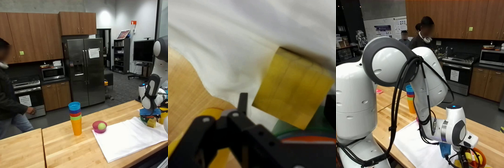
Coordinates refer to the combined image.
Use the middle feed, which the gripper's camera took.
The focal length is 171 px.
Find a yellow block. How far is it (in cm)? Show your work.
Position in the image: (294, 87)
Endpoints: (264, 75), (320, 103)
Apparent size = sqrt((320 - 264)^2 + (103 - 75)^2) = 63 px
Physical size ≈ 5.0 cm
Depth = focal length * physical size / apparent size = 171 * 5.0 / 63 = 13.6 cm
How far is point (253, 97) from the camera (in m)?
0.213
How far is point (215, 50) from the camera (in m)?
0.187
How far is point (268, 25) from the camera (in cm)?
16.3
